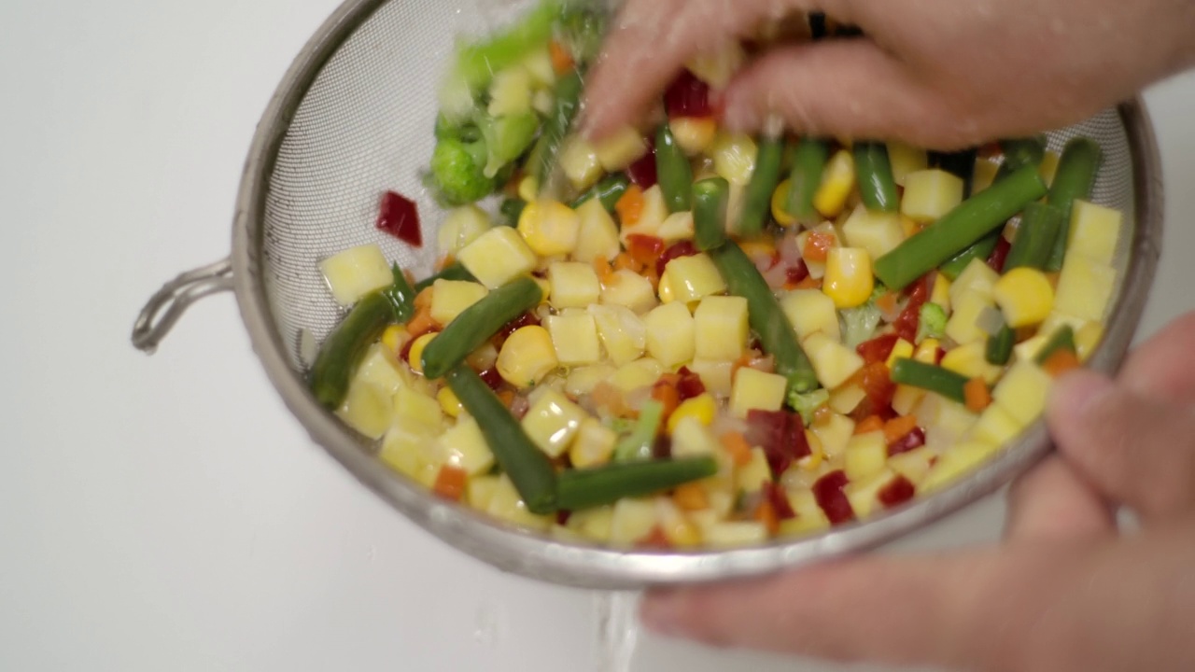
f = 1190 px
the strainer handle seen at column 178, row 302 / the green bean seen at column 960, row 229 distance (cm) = 16.6
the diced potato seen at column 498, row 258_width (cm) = 1.3
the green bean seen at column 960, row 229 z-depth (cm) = 25.7
